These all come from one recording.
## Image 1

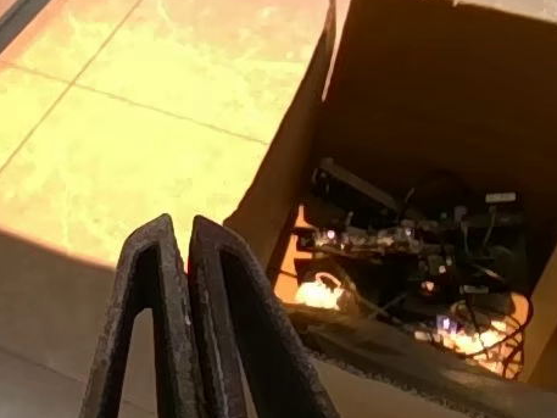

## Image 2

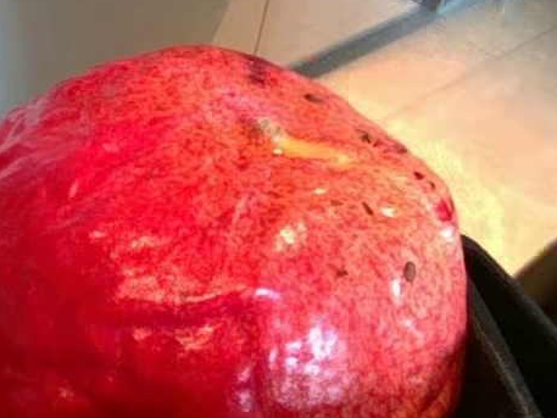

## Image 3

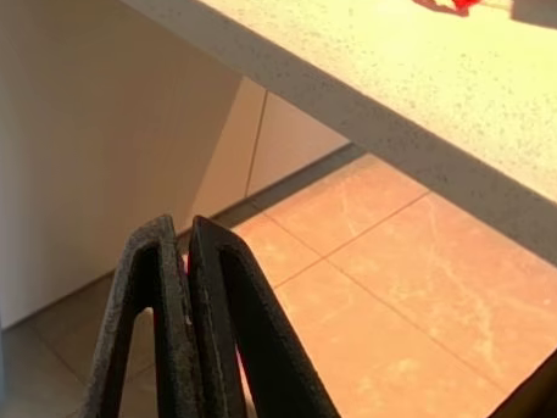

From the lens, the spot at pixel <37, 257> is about 1.22 m away.
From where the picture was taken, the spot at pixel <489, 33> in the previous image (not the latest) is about 2.04 m away.
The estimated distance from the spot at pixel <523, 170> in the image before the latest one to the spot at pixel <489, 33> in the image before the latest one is 0.51 m.
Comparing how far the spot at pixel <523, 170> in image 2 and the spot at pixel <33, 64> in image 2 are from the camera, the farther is the spot at pixel <523, 170> in image 2.
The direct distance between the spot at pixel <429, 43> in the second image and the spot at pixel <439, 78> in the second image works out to 0.15 m.
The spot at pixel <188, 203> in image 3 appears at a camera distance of 1.48 m.
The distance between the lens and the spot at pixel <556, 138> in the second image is 1.76 m.
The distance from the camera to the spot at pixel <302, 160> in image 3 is 1.72 m.
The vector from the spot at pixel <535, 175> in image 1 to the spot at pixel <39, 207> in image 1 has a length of 0.77 m.
